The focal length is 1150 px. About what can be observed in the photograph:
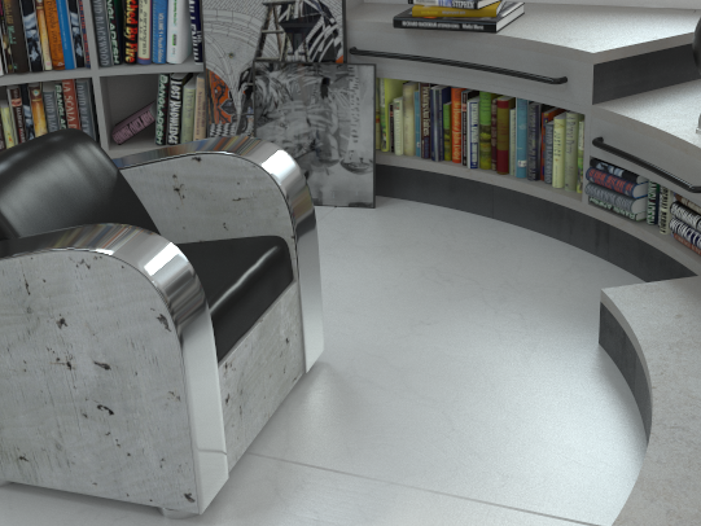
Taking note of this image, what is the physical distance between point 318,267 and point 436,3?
54.2 inches

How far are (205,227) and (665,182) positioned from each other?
4.65ft

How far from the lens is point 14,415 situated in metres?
2.65

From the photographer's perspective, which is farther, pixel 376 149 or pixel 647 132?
pixel 376 149

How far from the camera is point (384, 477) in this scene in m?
2.75

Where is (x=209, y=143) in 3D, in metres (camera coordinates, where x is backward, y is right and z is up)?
(-3.08, -0.38, 0.32)

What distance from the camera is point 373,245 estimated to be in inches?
160

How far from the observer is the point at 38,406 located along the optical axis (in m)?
2.62

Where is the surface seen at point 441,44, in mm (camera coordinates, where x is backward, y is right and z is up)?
(-4146, 329, 793)

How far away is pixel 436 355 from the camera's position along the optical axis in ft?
10.8

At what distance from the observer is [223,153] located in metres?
2.97

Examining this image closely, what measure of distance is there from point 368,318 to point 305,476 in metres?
0.86

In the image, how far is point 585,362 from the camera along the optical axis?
3.22 meters

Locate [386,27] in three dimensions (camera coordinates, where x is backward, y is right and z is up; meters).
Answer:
(-4.25, 0.14, 0.87)

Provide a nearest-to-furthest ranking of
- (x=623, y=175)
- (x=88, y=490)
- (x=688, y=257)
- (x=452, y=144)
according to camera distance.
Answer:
(x=88, y=490) → (x=688, y=257) → (x=623, y=175) → (x=452, y=144)

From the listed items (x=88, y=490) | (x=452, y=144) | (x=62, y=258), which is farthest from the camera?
(x=452, y=144)

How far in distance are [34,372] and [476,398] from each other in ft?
3.78

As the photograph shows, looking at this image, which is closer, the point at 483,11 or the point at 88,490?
the point at 88,490

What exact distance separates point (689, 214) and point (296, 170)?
1.22m

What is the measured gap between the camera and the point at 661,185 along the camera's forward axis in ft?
11.8

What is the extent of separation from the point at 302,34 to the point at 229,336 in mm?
1955

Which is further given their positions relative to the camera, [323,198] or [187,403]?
[323,198]

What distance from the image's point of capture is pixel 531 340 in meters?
3.36
